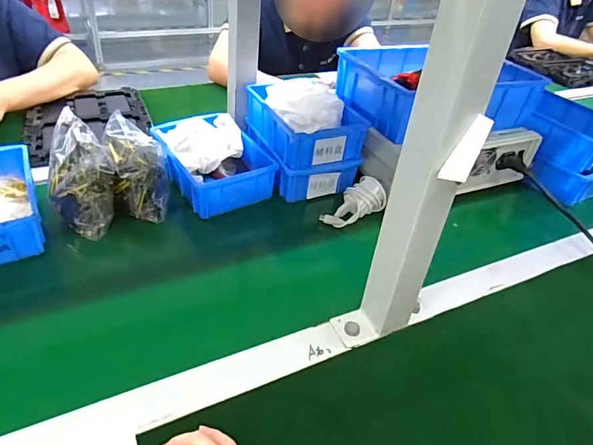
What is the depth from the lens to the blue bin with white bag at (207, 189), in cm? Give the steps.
Opposite edges: (197, 116), (240, 208)
Real span parallel to the image plane ≈ 16.2 cm
Span in the image = √((240 − 197)² + (208 − 116)²) = 102 px
Focal length ≈ 430 px
Depth = focal length × real span ÷ span in the image = 430 × 16.2 ÷ 102 = 68.3 cm
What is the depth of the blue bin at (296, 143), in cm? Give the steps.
Opposite edges: (246, 117), (362, 149)
Real span parallel to the image plane ≈ 20.1 cm
Span in the image = √((362 − 246)² + (149 − 117)²) = 120 px
Depth = focal length × real span ÷ span in the image = 430 × 20.1 ÷ 120 = 72.0 cm
